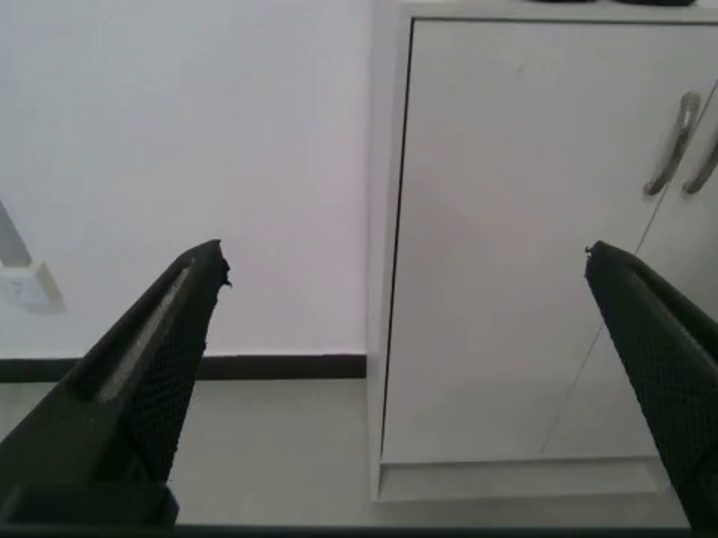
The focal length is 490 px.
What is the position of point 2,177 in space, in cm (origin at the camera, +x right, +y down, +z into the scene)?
(-47.1, -12.1, 64.3)

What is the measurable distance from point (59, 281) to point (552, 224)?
0.716m

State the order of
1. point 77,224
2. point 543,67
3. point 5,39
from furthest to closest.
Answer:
1. point 77,224
2. point 5,39
3. point 543,67

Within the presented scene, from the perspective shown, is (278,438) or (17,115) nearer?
(17,115)

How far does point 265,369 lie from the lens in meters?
0.876

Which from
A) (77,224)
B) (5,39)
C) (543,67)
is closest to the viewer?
(543,67)

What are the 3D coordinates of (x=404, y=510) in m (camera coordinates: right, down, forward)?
(0.072, 0.381, 0.750)

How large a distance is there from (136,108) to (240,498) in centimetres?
58.7

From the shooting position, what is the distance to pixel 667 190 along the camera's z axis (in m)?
0.406

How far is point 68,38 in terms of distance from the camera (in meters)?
0.550

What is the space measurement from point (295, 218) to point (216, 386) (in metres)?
0.379

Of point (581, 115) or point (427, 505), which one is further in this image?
point (427, 505)

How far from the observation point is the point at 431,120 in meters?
0.350

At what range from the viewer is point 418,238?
416 millimetres

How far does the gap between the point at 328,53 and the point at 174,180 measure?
0.266 meters

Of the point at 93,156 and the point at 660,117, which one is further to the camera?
the point at 93,156

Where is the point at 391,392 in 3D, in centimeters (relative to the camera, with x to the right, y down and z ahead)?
(3.8, 14.3, 55.8)

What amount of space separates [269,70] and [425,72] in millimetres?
311

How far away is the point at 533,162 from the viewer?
379 mm

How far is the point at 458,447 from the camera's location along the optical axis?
663mm

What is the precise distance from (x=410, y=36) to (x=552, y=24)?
0.310ft

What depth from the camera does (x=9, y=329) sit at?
2.642ft

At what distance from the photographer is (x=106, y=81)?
0.578m
